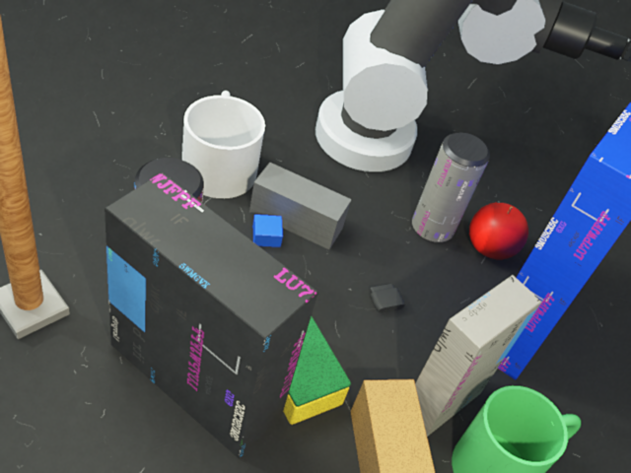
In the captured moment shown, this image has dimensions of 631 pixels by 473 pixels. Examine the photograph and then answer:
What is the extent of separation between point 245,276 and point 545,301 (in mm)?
302

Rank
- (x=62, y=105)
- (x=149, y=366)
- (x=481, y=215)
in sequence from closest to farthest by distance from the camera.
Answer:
(x=149, y=366), (x=481, y=215), (x=62, y=105)

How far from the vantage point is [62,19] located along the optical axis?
3.512 feet

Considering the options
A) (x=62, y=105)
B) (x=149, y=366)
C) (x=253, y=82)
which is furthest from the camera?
(x=253, y=82)

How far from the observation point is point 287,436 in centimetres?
71.7

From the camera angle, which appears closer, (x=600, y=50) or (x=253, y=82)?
(x=600, y=50)

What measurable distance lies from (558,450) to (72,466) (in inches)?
16.55

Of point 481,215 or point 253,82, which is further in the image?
point 253,82

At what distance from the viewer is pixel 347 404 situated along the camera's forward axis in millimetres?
750

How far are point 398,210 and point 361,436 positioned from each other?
0.32 m

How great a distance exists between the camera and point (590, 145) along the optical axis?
3.579ft

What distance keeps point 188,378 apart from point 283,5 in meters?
0.71

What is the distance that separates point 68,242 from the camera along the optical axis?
81.9 centimetres

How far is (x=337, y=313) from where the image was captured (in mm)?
820

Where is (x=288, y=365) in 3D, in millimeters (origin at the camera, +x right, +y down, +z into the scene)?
(-23, 107, 639)

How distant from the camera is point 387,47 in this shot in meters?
0.87

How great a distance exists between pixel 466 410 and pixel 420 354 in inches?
2.94

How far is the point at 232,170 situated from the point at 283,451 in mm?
325

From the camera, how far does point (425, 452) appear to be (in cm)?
66.3

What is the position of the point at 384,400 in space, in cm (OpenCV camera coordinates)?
(6.2, 14.8, 68.9)

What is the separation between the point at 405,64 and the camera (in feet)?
2.83

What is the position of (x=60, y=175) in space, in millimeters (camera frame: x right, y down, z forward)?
(-293, -70, 880)
